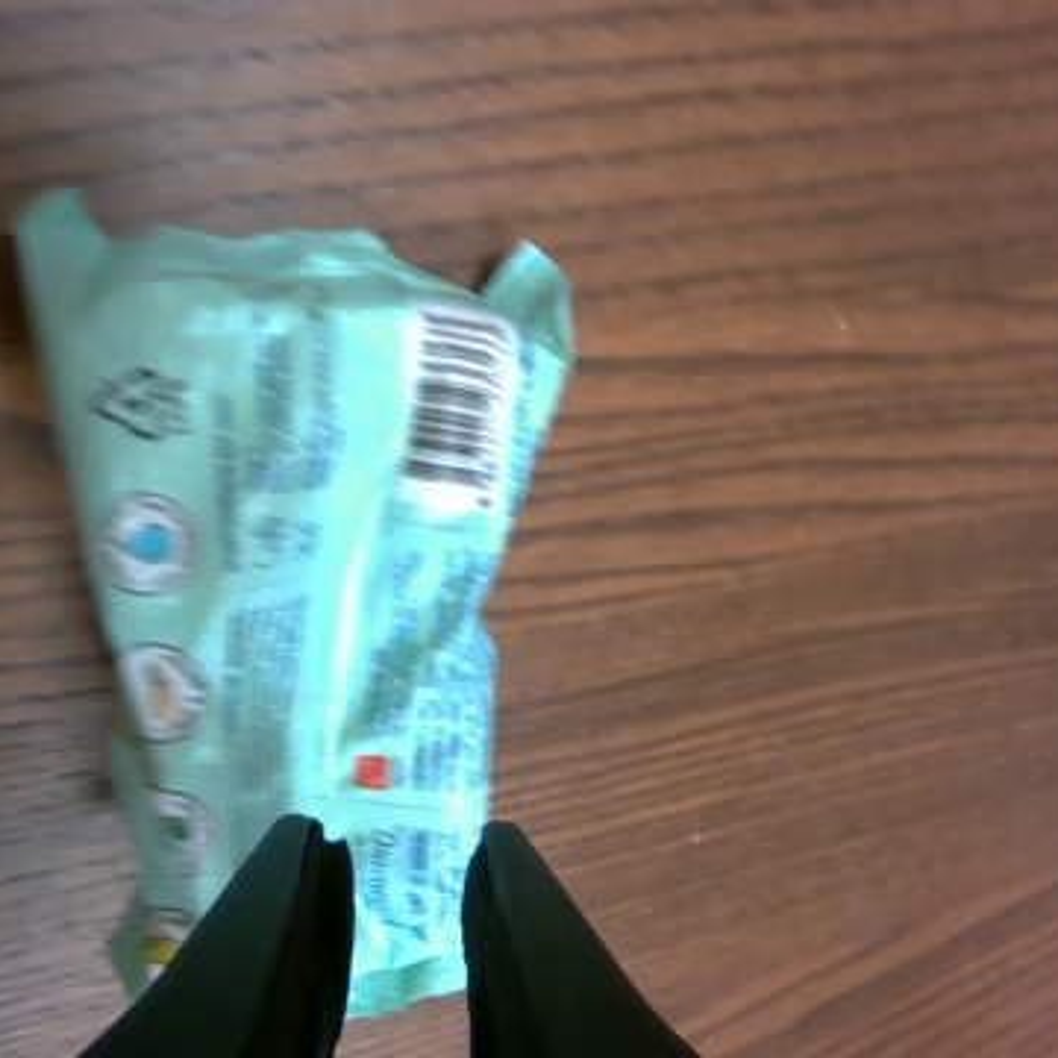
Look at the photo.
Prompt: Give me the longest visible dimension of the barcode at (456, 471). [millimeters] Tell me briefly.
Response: The estimated length of the barcode at (456, 471) is 27 mm.

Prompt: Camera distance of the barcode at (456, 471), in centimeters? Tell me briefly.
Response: The estimated depth of the barcode at (456, 471) from the camera is 13.1 cm.

